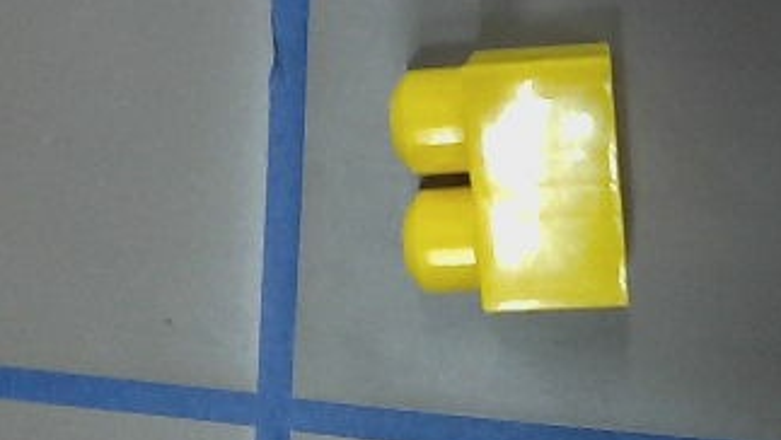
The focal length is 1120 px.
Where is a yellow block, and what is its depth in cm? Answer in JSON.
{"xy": [525, 228], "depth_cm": 27.7}
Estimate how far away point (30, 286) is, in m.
0.316
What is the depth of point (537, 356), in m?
0.314
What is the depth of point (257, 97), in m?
0.306
